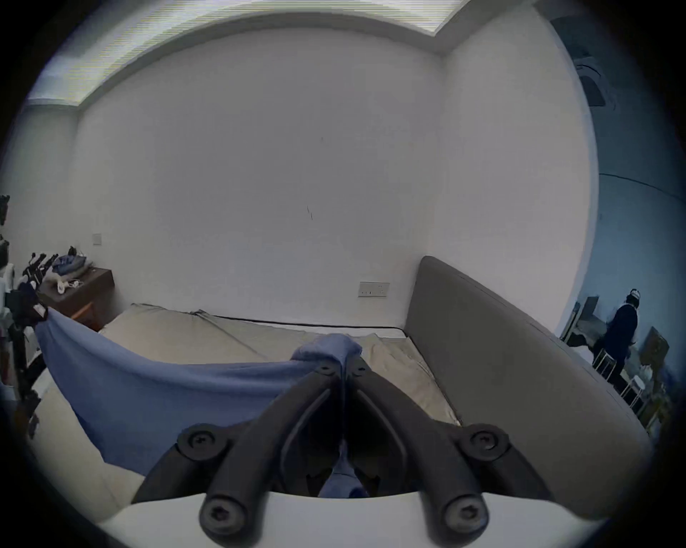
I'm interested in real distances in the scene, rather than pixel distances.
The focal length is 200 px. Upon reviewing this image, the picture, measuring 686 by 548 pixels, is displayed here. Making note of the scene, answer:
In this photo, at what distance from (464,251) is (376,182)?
550mm

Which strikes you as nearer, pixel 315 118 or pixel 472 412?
pixel 472 412

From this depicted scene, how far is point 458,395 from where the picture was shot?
2.084ft

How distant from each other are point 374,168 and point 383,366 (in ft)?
3.195

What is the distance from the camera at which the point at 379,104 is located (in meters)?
0.781

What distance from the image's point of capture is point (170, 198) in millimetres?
831

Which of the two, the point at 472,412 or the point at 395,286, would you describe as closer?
the point at 472,412

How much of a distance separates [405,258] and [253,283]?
0.860 metres

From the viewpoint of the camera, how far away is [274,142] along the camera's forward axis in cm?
81.8

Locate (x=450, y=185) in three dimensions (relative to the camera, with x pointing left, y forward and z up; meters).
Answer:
(-0.589, 0.948, 0.488)

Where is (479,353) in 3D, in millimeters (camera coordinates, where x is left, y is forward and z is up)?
(-482, 580, -278)

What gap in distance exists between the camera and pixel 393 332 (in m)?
1.214

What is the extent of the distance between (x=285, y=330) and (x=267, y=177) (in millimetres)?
828

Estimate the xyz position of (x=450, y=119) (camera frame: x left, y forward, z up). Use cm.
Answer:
(-59.4, 80.4, 85.9)

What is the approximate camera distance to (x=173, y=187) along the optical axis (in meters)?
0.813

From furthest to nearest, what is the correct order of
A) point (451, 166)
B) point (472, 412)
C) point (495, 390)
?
point (451, 166) → point (472, 412) → point (495, 390)

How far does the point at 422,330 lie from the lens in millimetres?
1023

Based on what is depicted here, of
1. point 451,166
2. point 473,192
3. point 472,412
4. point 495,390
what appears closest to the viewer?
point 495,390

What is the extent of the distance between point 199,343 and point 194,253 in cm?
50.4

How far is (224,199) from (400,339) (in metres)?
1.252

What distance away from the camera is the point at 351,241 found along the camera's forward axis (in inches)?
40.85

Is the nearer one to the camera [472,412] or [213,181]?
[472,412]

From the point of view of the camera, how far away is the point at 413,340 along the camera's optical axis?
1108 millimetres
